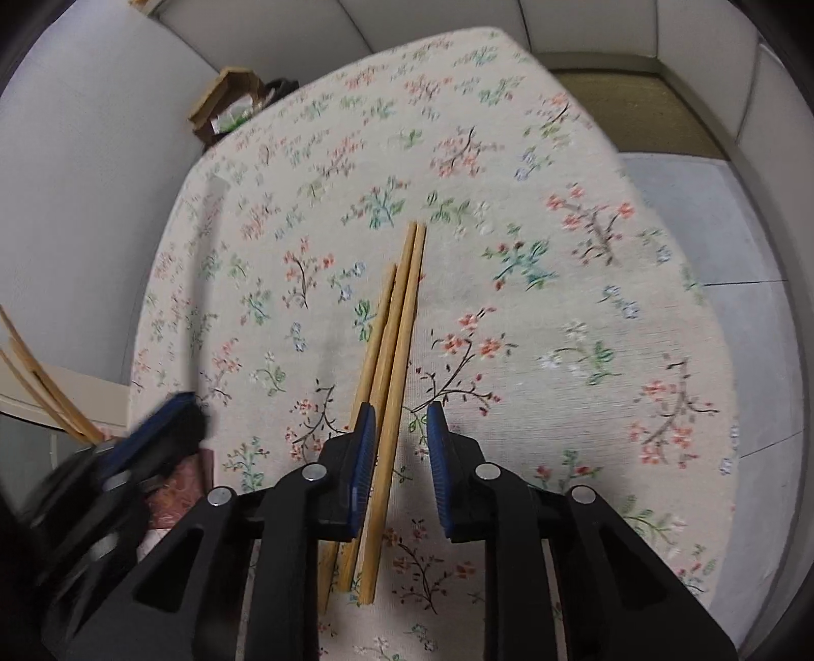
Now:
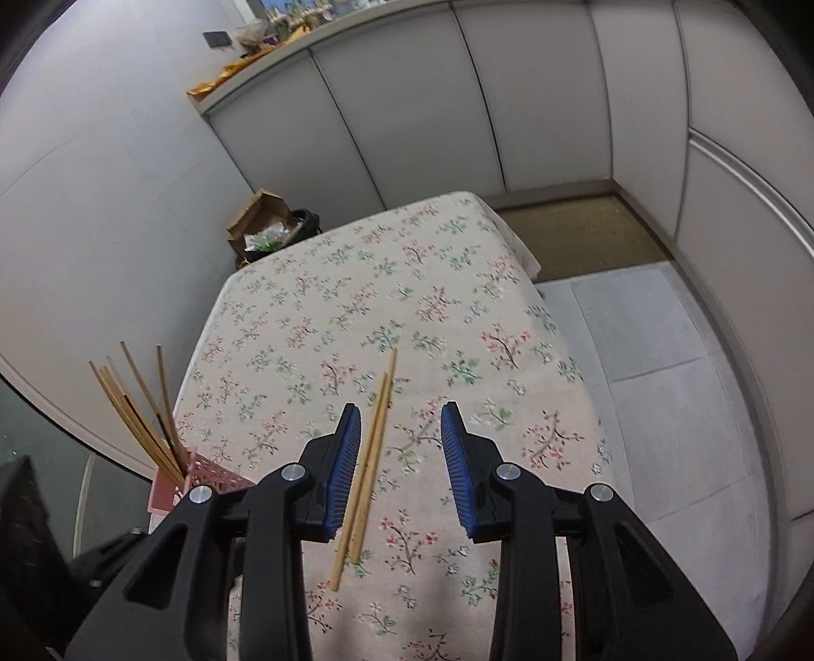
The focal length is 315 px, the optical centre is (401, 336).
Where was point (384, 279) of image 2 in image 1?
[377, 124]
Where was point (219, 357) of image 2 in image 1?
[171, 268]
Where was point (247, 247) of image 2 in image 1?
[214, 132]
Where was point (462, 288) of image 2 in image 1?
[505, 129]
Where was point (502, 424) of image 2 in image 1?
[600, 374]
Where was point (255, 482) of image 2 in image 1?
[211, 447]
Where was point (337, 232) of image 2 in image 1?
[313, 85]
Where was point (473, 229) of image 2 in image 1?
[509, 61]
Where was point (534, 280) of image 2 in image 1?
hidden
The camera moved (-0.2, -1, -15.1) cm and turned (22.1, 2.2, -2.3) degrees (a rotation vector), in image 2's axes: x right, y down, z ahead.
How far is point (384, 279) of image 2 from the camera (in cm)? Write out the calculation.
Same point in image 1: (377, 124)
Lens distortion: too large to triangulate
Estimated depth: about 45.2 cm
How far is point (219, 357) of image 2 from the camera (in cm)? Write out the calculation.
Same point in image 1: (171, 268)
Lens distortion: too large to triangulate
Estimated depth: about 48.3 cm
